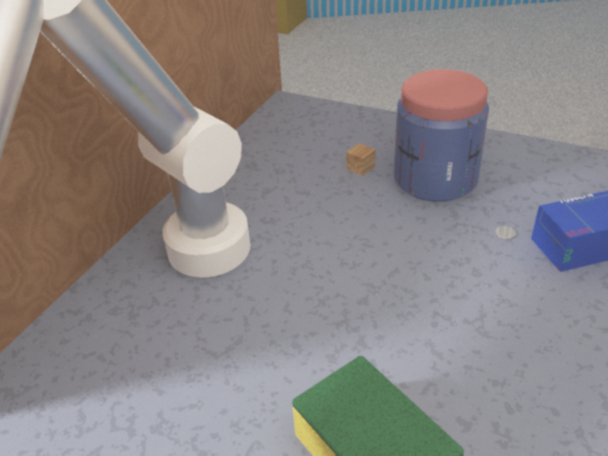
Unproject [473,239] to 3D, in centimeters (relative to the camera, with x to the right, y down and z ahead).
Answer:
(15.7, 1.1, 59.5)

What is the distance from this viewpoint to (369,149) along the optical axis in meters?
0.681

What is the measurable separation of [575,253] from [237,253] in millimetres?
289

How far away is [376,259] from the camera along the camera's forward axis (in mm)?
580

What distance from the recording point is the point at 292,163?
0.708 metres

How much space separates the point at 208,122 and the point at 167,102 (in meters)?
0.041

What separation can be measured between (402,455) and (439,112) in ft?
1.031

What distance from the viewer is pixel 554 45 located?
7.996 ft

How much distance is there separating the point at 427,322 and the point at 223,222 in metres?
0.195

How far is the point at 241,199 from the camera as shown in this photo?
2.171 ft

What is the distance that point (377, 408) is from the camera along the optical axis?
0.412 metres

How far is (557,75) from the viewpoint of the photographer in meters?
2.248

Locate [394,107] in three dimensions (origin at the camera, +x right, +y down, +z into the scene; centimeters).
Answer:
(30.3, -40.2, 213.5)

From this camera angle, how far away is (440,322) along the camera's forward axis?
0.519 meters

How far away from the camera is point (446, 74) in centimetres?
62.2

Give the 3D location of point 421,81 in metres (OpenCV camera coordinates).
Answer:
(0.112, -0.141, 0.614)
